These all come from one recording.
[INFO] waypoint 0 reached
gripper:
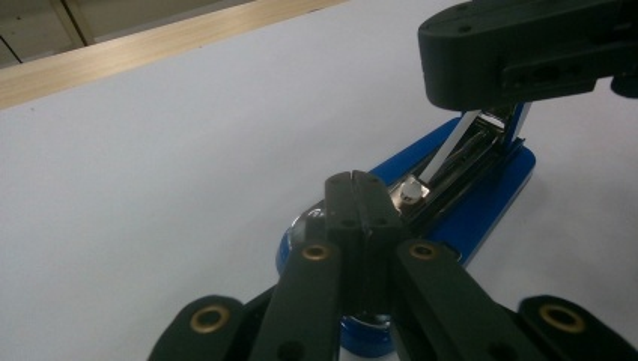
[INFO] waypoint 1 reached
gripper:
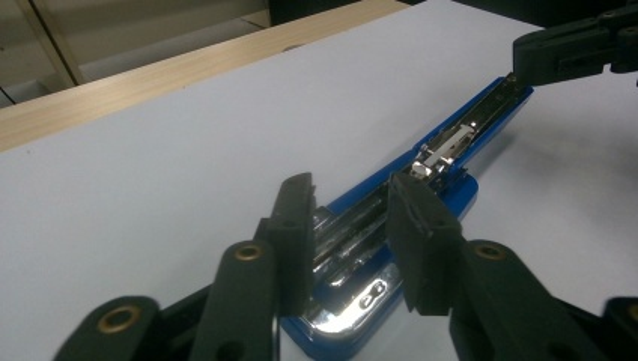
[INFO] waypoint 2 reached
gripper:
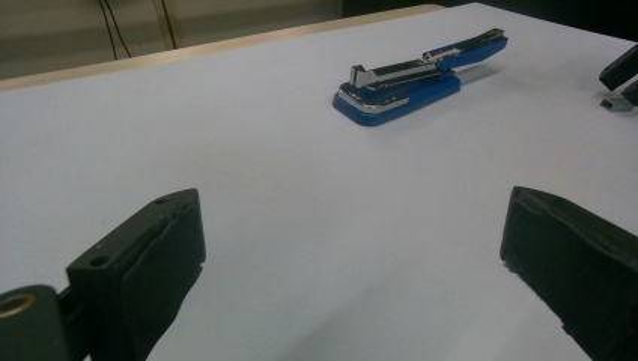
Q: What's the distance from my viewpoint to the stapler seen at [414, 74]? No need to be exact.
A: Approximately 30 centimetres.
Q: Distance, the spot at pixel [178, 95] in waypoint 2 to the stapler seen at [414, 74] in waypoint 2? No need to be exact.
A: Roughly 23 centimetres.
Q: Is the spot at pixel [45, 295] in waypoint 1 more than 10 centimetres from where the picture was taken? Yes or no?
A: Yes.
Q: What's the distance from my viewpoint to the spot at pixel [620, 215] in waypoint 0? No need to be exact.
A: Maybe 15 centimetres.
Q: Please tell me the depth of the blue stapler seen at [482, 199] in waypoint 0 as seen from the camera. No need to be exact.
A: About 14 centimetres from the camera.
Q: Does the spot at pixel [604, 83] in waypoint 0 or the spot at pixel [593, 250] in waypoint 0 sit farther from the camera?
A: The spot at pixel [604, 83] in waypoint 0 is the more distant one.
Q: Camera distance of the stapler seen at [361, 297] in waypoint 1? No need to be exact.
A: About 13 centimetres from the camera.
